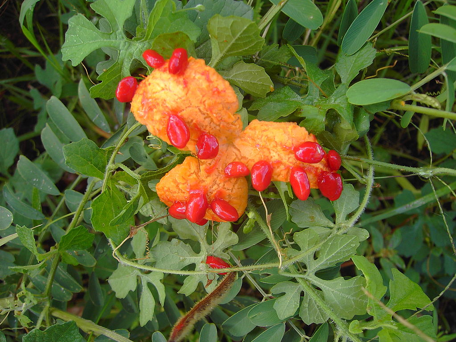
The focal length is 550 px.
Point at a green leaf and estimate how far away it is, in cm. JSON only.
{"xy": [376, 91], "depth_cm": 23.4}
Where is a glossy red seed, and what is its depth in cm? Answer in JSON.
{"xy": [196, 206], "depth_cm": 22.7}
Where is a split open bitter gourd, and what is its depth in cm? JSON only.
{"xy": [223, 143], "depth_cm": 23.5}
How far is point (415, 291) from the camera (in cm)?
23.3
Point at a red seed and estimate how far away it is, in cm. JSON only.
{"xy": [300, 183], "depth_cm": 22.6}
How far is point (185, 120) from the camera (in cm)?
22.4
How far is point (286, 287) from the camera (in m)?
0.252
